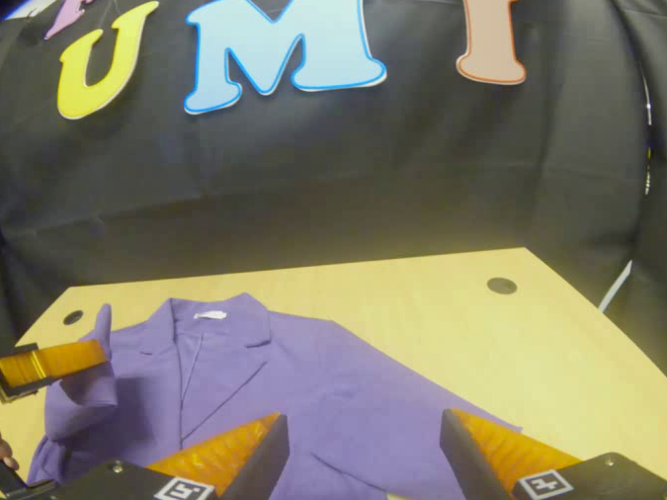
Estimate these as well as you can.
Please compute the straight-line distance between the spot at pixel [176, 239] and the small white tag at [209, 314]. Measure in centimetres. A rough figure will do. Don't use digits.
twenty-three centimetres

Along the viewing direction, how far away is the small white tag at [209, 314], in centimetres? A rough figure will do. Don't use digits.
forty-five centimetres

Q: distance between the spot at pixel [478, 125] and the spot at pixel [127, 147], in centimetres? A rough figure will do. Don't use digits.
sixty-seven centimetres

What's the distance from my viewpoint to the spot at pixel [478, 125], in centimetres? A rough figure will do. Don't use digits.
forty-nine centimetres

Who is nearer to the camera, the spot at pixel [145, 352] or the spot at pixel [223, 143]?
the spot at pixel [145, 352]

